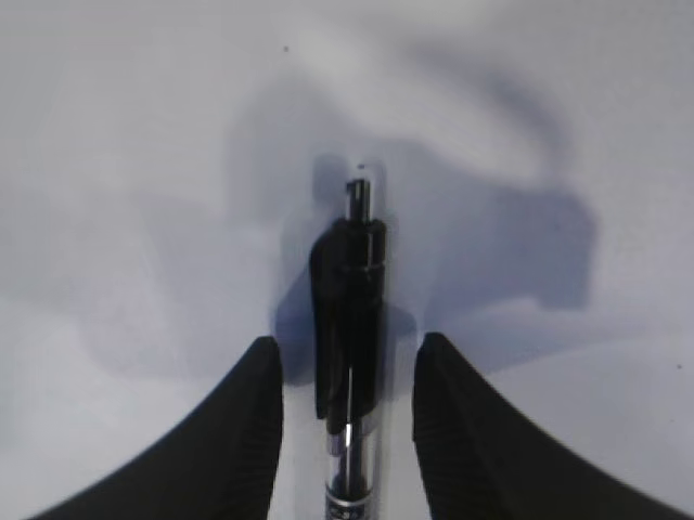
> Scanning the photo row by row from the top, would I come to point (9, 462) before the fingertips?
no
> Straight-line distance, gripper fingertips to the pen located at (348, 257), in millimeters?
26 millimeters
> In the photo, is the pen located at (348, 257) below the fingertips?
no
